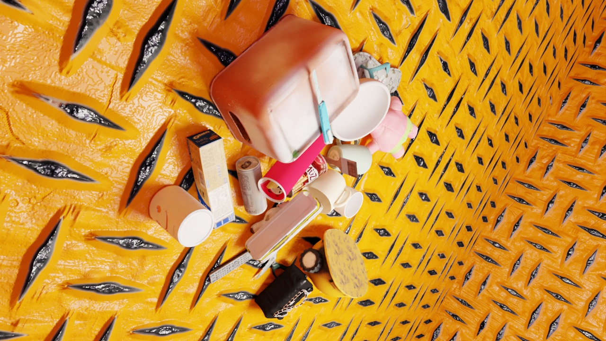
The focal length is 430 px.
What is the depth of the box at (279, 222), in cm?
105.0
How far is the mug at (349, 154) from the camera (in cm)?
118.6
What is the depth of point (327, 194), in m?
1.102
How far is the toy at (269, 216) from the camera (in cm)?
109.2
